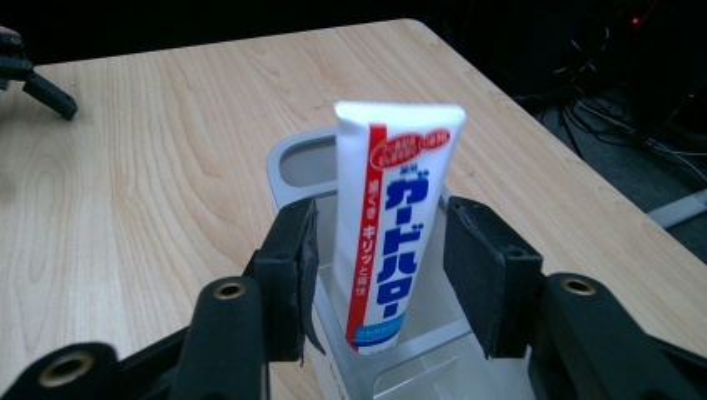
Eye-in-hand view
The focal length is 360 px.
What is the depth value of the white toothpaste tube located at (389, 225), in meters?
Approximately 0.156 meters
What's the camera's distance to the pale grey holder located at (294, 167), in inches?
Approximately 6.9 inches
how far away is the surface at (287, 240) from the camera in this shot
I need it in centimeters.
Approximately 7.7 centimeters
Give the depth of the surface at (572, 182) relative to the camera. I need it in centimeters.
Approximately 34.7 centimeters
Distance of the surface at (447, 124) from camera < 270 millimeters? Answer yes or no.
Yes
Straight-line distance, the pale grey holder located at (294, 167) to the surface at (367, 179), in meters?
Approximately 0.046 meters
